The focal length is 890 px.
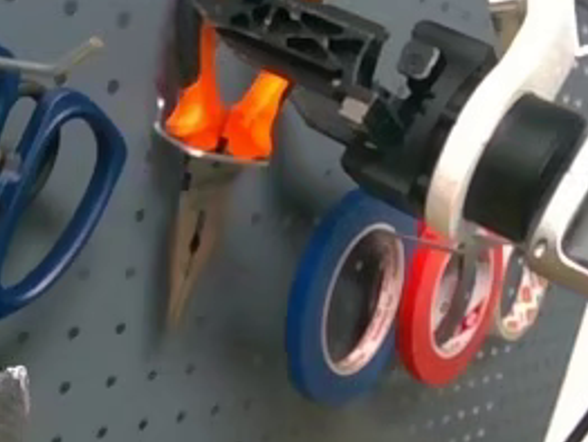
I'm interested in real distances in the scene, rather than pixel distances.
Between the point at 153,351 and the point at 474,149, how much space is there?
164 mm

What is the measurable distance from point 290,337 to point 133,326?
9.7 cm

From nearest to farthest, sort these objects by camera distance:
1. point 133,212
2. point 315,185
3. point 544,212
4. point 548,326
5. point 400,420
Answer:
point 544,212 < point 133,212 < point 315,185 < point 400,420 < point 548,326

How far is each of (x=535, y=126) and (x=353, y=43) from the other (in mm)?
68

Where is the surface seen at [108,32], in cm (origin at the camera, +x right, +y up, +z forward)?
(-6.7, 6.7, 32.2)

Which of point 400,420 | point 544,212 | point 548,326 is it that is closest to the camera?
point 544,212

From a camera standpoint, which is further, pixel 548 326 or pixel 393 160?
pixel 548 326

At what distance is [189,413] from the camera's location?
404 millimetres

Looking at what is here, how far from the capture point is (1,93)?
0.859 feet

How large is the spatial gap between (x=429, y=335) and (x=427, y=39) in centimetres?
23.8

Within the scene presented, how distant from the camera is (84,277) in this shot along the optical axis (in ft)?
1.099

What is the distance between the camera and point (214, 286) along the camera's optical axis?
1.289 feet

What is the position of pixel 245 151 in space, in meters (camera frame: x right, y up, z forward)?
(-0.020, 0.027, 0.353)

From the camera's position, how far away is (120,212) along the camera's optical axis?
0.341 m

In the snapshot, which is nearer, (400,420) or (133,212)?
(133,212)

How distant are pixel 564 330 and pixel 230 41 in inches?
20.16

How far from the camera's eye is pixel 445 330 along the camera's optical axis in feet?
1.752

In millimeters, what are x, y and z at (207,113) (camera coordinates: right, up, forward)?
(-34, 40, 344)

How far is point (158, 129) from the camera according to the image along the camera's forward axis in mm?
345

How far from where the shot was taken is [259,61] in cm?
33.3

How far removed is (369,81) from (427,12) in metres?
0.178

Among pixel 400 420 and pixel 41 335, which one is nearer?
pixel 41 335

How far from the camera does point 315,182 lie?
0.433 m
